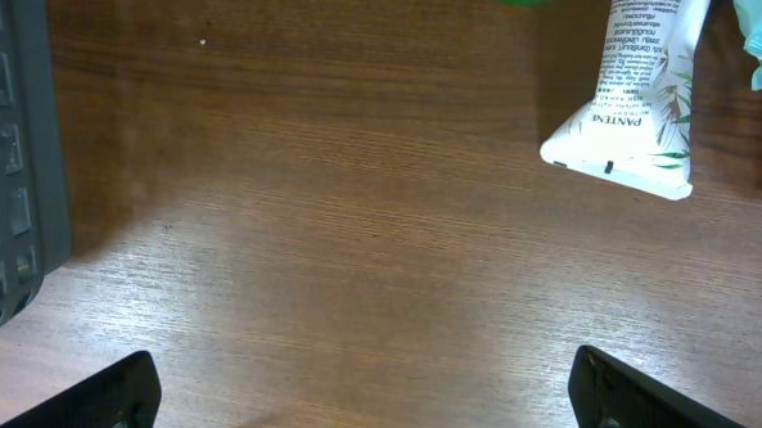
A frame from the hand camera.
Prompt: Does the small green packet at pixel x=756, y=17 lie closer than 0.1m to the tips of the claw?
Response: no

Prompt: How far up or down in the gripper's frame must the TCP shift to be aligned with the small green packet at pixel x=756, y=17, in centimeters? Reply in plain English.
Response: The up/down offset of the small green packet at pixel x=756, y=17 from the tool axis, in the gripper's own frame, is 7.4cm up.

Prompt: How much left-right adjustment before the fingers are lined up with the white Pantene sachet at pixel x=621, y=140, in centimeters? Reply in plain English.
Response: Seen from the wrist camera, the white Pantene sachet at pixel x=621, y=140 is offset from the fingertips by 12.6cm right.

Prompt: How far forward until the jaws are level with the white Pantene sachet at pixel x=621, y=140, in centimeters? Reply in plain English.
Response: In the gripper's forward direction, the gap from the tips to the white Pantene sachet at pixel x=621, y=140 measures 13.1cm.

